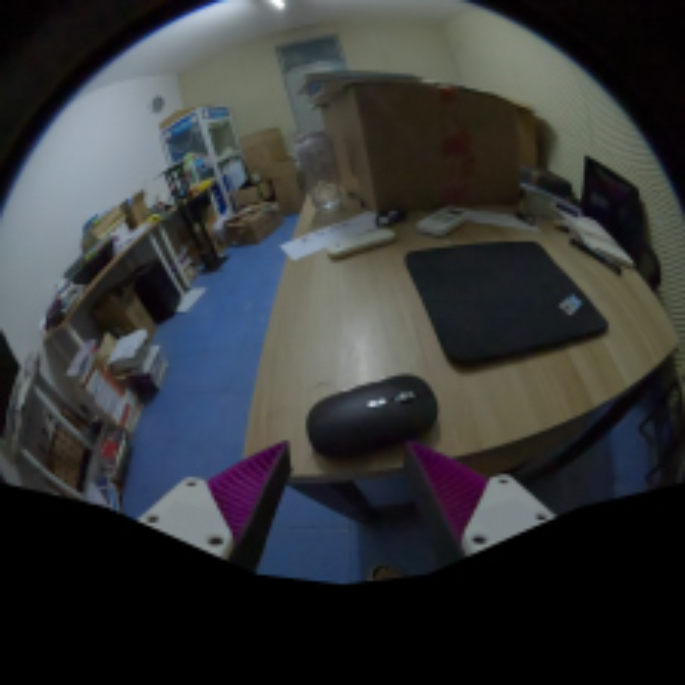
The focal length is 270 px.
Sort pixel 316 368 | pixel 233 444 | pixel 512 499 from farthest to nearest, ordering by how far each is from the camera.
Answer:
pixel 233 444 > pixel 316 368 > pixel 512 499

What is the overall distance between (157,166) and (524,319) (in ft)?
11.660

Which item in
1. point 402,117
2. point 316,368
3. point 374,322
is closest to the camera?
point 316,368

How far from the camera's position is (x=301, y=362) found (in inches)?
10.81

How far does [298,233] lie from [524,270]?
0.442 metres

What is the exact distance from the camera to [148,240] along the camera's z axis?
1.710 meters

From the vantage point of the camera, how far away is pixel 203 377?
4.332ft

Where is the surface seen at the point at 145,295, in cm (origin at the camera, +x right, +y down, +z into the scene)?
(-157.6, -37.3, 167.1)

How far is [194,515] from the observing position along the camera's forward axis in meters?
0.071

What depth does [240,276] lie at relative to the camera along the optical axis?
2.060 metres

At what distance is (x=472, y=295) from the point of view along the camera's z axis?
0.953ft

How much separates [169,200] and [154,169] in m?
0.560

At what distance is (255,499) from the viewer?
9.3 centimetres

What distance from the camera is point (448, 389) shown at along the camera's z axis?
0.222 meters

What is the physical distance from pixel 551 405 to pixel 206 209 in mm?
3167

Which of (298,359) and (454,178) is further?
(454,178)

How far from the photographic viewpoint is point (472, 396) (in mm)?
212

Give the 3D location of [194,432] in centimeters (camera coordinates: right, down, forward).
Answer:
(-70.3, 42.9, 106.9)

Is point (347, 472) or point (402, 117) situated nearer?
point (347, 472)

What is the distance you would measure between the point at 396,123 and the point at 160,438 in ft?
5.050

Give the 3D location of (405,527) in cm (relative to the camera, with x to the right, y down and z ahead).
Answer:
(19.9, 59.5, 68.7)

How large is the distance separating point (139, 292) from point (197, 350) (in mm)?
859

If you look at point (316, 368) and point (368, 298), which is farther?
point (368, 298)
